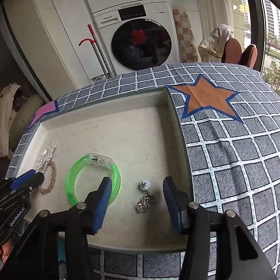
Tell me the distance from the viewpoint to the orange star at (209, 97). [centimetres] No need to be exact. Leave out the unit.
21

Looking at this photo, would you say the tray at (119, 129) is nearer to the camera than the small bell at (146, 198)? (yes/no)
No

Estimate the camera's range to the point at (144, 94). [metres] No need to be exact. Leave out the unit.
0.21

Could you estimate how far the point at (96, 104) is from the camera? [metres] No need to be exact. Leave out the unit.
0.22

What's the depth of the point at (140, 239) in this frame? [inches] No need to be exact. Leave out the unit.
4

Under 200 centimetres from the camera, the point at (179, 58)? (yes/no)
Yes

